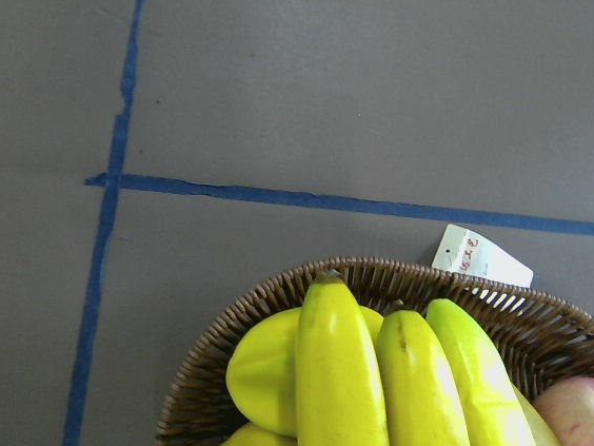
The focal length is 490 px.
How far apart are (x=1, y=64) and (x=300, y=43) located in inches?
7.96

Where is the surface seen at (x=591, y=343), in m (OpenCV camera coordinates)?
(0.187, 0.076, 0.309)

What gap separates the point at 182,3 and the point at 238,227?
165 millimetres

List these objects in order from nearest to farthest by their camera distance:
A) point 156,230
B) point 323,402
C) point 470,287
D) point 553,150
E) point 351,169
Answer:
point 323,402
point 470,287
point 156,230
point 351,169
point 553,150

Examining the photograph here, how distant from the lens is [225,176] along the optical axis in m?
0.33

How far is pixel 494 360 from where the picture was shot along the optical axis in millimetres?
233

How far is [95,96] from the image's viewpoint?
12.86 inches

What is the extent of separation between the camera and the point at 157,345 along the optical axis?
311mm

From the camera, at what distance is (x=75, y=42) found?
1.082 feet

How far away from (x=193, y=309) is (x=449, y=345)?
0.16m

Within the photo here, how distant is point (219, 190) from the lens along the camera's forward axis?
329 mm

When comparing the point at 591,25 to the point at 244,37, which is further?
the point at 591,25

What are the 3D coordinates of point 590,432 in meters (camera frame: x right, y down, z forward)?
(0.156, 0.111, 0.258)

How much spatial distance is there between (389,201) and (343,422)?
174 millimetres

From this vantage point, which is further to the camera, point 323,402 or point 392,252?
point 392,252

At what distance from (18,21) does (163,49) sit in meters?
0.10

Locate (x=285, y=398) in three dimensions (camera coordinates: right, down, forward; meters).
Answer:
(-0.006, 0.089, 0.250)

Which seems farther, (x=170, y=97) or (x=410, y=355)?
(x=170, y=97)

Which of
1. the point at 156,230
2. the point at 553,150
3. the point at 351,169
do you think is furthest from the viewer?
the point at 553,150

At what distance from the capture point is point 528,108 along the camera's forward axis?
1.205 feet

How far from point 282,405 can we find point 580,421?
6.39 inches

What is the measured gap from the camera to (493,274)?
0.34 m

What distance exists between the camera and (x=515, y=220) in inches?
13.93
